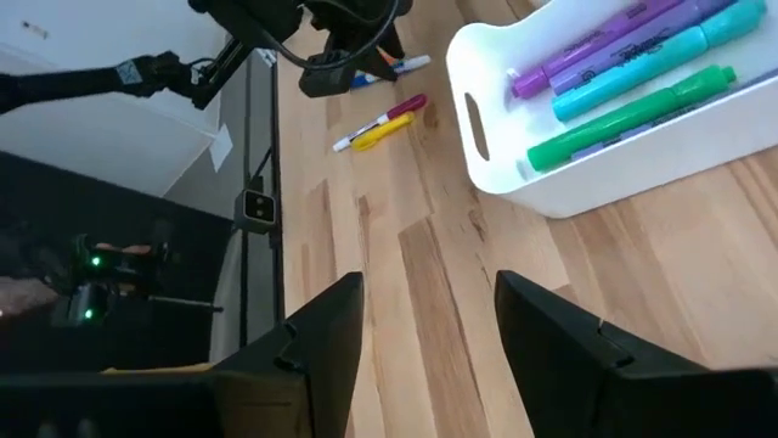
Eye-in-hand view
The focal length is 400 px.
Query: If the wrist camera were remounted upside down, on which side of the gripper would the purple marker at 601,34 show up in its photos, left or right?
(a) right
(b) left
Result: b
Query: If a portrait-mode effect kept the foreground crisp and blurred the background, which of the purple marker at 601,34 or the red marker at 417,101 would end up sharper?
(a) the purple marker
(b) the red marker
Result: a
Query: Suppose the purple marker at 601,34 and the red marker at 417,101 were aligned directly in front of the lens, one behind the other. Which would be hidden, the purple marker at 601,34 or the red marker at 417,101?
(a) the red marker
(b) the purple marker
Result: a
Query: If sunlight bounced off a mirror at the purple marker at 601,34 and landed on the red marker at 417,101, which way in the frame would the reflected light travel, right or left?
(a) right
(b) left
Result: b
